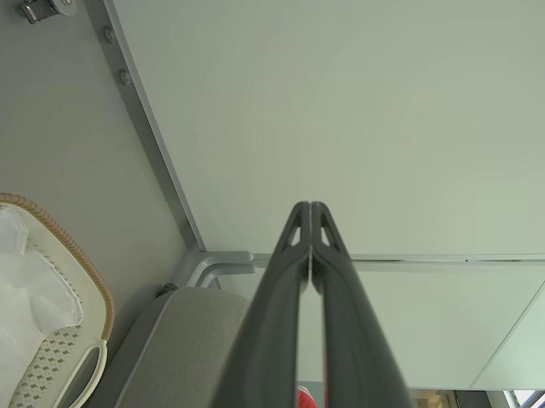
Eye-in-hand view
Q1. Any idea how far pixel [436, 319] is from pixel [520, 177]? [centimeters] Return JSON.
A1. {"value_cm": 55.3}

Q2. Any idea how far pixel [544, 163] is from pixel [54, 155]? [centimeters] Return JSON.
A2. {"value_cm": 107.1}

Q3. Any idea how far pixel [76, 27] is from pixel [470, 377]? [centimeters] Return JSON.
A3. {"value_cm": 172.7}

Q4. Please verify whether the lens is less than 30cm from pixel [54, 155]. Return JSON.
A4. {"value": false}

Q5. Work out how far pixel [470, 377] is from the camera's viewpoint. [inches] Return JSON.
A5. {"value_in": 40.6}

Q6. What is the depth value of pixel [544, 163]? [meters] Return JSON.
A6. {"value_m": 0.572}

